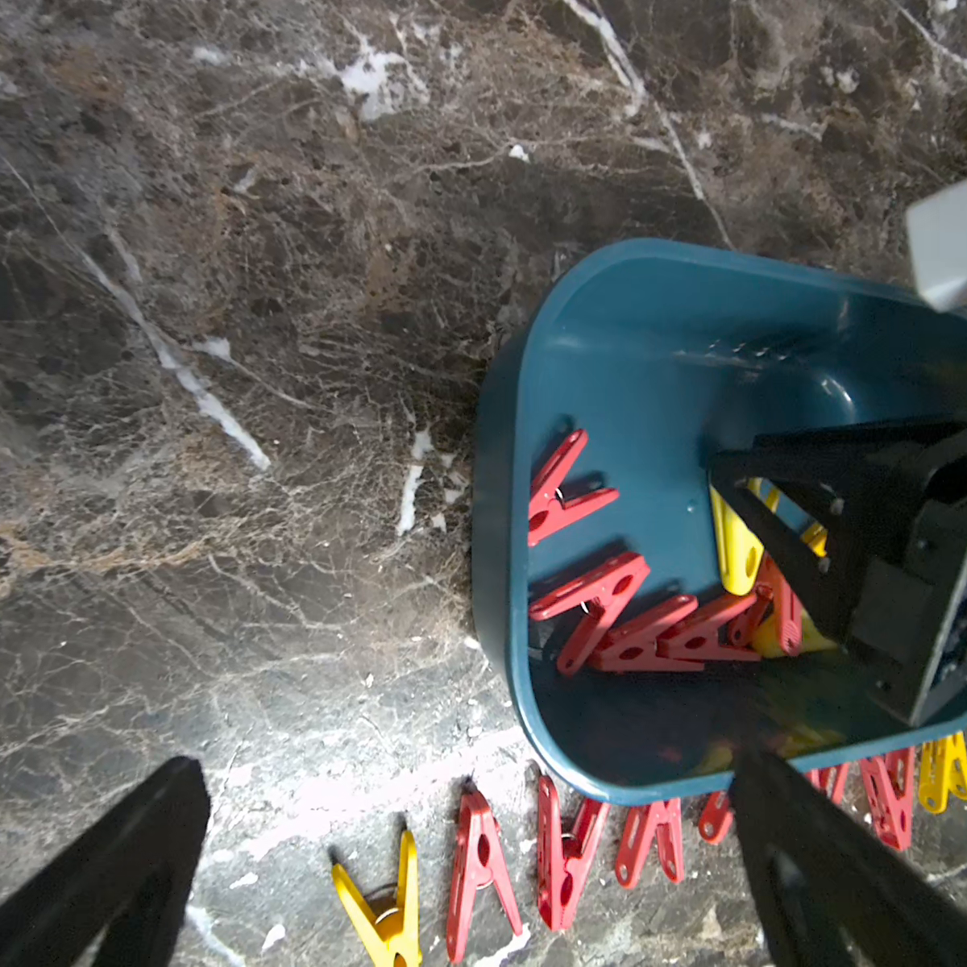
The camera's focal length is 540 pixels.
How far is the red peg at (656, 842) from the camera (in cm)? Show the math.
Real size ≈ 2.9 cm
Endpoints: (619, 845), (681, 841)
Apparent size = √((681 − 619)² + (845 − 841)²) = 62 px
Distance = focal length × real size / apparent size = 540 × 2.9 / 62 = 25.3 cm
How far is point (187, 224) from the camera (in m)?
0.18
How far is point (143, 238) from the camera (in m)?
0.18
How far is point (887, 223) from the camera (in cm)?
30.4
